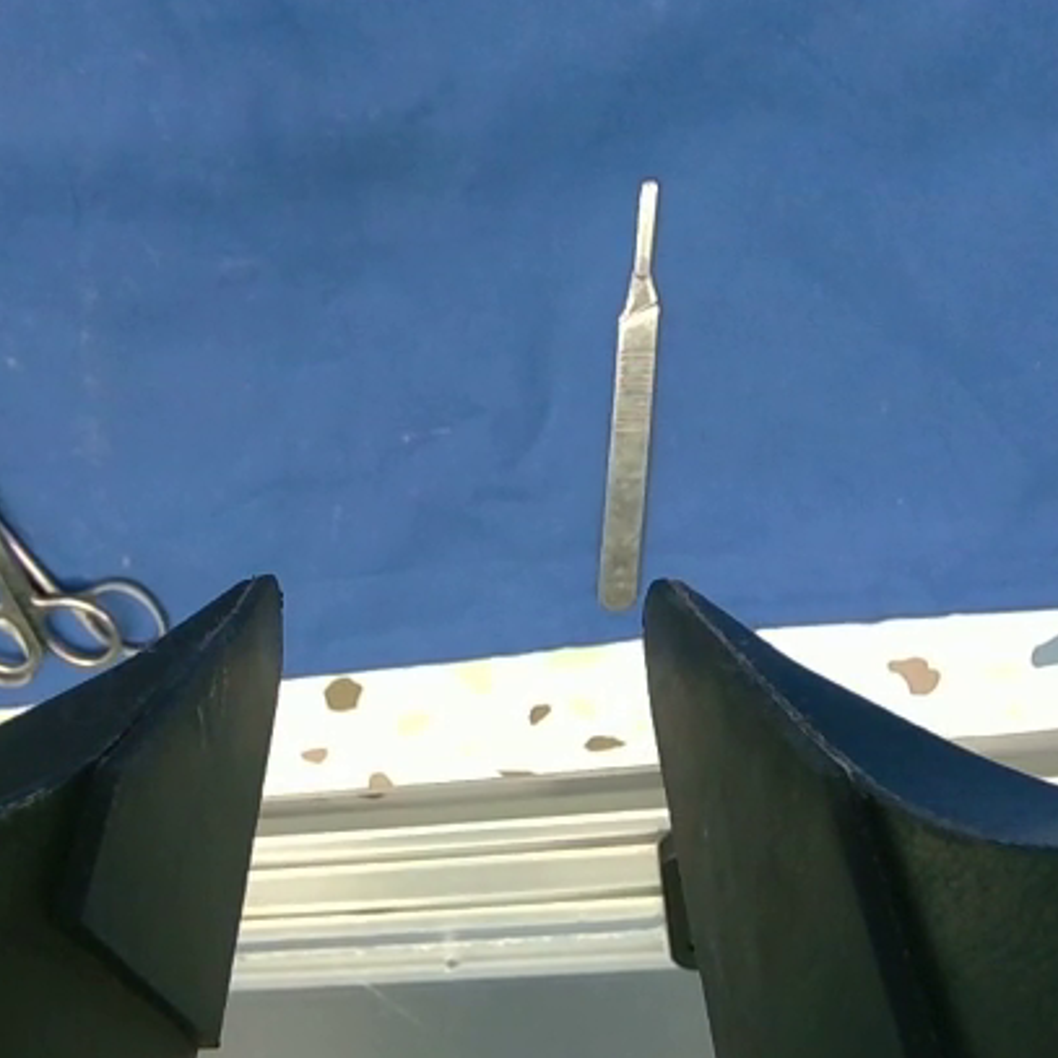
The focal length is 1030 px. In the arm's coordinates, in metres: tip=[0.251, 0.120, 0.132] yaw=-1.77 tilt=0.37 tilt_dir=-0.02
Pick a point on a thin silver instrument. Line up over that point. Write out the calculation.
Thin silver instrument: pixel (638, 323)
Spot straight below the gripper: (499, 320)
Error right in the image: about 0.034 m
Error up in the image: about 0.000 m
Image right, in the arm's axes = (cos(yaw), sin(yaw)) = (cos(-1.77), sin(-1.77)) = (-0.198, -0.980)
Image up, in the arm's axes = (-sin(yaw), cos(yaw)) = (0.980, -0.198)
Move = error right * image right + error up * image up = 0.034 * (-0.198, -0.980) + 0.000 * (0.980, -0.198) = (-0.007, -0.033) m
Goal = tip + move = (0.251, 0.120) + (-0.007, -0.033) = (0.244, 0.087) m
Distance to move = sqrt((-0.007)^2 + (-0.033)^2) = 0.034 m
Already lined up (within 0.02 m)? 0.034 >= 0.02, so no
